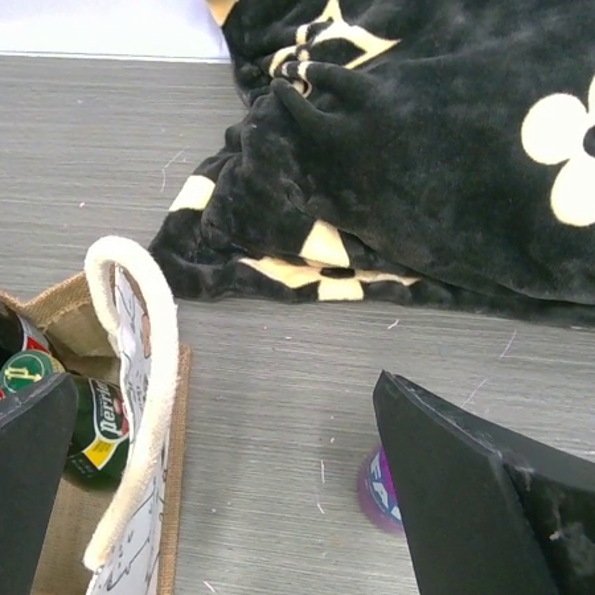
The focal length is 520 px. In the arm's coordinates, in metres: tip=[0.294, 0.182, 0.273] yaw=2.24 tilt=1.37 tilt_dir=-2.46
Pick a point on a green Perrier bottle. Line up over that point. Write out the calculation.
Green Perrier bottle: at (98, 450)
Where the gripper would land: (259, 515)
Gap right in the picture ~ -0.084 m
Gap up in the picture ~ 0.018 m
Picture right, in the arm's axes = (cos(yaw), sin(yaw)) = (cos(2.24), sin(2.24)) = (-0.620, 0.784)
Picture up, in the arm's axes = (-sin(yaw), cos(yaw)) = (-0.784, -0.620)
Move = gap right * picture right + gap up * picture up = -0.084 * (-0.620, 0.784) + 0.018 * (-0.784, -0.620) = (0.038, -0.077) m
Target = tip + move = (0.294, 0.182) + (0.038, -0.077) = (0.332, 0.105) m
Distance to move = sqrt(0.038**2 + (-0.077)**2) = 0.086 m
Lined up before the move (within 0.02 m)? 0.086 >= 0.02, so no
